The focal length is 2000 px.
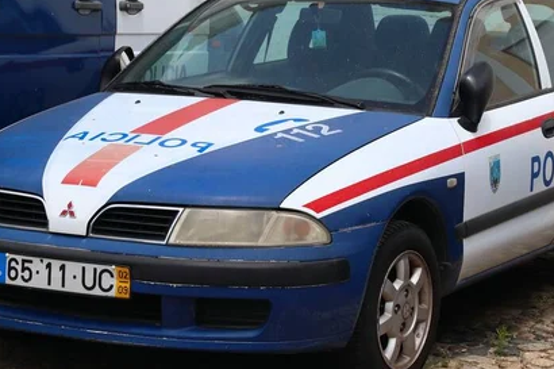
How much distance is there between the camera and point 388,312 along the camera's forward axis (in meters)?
7.13

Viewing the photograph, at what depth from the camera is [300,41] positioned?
27.0 ft

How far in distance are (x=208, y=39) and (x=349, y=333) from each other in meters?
2.19

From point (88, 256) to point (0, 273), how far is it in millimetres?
404

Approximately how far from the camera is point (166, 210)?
6.63m

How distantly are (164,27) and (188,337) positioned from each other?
4.04 meters

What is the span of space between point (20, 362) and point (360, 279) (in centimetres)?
159

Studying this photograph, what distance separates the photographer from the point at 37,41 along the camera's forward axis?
925cm

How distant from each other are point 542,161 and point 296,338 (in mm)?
2058

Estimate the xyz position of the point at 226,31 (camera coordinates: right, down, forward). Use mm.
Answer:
(-218, -656, 8571)

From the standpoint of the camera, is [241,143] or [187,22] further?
[187,22]

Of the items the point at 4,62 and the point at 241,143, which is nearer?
the point at 241,143

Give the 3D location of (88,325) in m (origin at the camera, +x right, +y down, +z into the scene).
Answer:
(-0.64, 0.48, 6.79)

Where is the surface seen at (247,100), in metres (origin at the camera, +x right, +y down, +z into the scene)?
(-0.11, -0.33, 7.83)

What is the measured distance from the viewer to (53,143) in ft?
24.1

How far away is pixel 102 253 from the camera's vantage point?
6638 mm

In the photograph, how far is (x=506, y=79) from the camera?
27.4 ft

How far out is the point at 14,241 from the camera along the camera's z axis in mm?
6848

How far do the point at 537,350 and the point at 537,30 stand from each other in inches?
62.3

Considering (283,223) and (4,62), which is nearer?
(283,223)

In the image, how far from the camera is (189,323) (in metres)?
6.65
